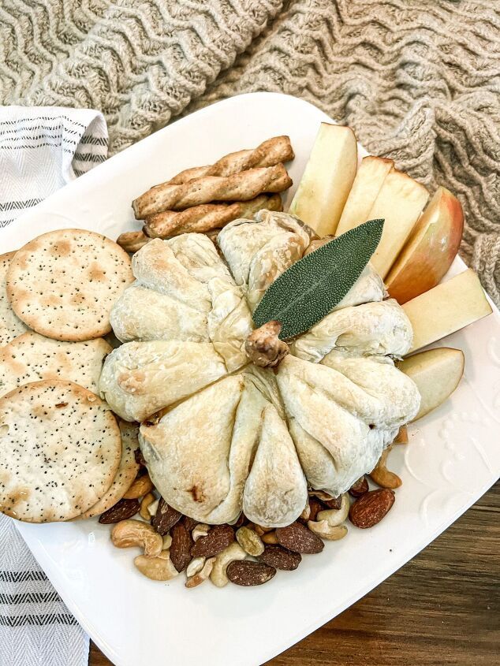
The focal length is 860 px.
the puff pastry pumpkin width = 13.5 centimetres
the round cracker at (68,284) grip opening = 6.0 centimetres
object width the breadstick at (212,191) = 1.2 centimetres
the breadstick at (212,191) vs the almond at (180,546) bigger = the breadstick
